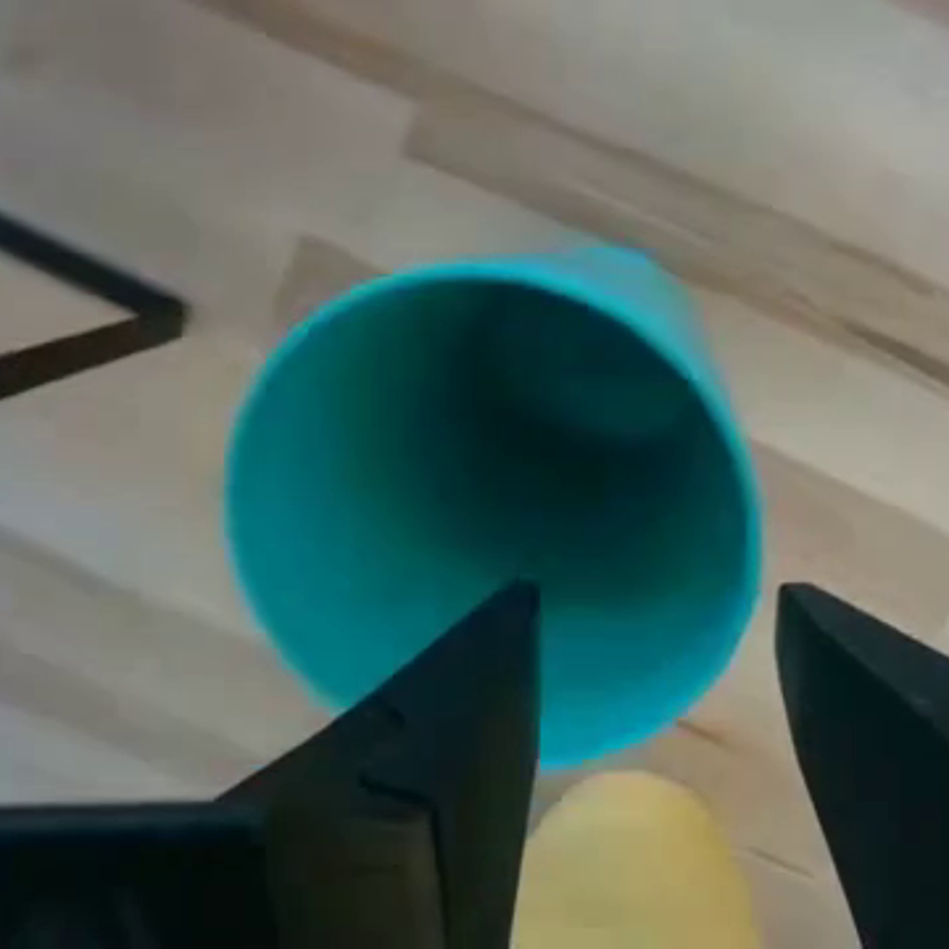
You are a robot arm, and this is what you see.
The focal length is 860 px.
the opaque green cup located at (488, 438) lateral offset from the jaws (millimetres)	left 39
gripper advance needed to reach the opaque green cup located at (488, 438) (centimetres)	10.8
